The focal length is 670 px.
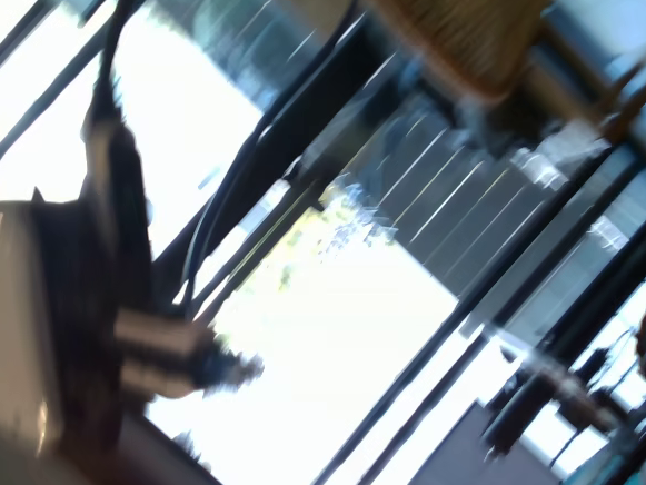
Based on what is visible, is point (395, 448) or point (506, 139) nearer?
point (506, 139)

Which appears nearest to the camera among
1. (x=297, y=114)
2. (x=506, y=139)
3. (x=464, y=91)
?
(x=464, y=91)

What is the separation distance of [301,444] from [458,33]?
2012 mm

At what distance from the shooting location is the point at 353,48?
2.625 m

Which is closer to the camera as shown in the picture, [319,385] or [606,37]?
[606,37]

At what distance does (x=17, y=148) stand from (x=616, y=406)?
2310mm

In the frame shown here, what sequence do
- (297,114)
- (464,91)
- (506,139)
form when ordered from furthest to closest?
1. (297,114)
2. (506,139)
3. (464,91)

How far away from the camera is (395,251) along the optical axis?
2.909 metres

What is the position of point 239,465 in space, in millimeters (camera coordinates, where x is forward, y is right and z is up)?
(2889, -355, -948)

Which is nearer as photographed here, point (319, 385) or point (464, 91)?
point (464, 91)

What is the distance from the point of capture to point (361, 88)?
2.699 meters

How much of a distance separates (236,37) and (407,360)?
151.5cm

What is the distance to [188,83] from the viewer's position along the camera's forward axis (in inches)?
105.94

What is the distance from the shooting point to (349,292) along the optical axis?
290.8 cm

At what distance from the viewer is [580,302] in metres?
2.615

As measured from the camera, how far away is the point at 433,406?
2832 millimetres

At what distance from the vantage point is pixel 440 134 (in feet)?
9.443

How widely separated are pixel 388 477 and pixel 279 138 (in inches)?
57.83

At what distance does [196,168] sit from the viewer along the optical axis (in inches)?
107.80

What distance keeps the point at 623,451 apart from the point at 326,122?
1.572 metres

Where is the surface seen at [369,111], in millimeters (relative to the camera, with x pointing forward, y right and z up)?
(2778, 191, 535)

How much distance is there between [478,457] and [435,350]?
0.547 m

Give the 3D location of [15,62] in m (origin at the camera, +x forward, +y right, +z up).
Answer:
(2.328, -1.047, 0.610)
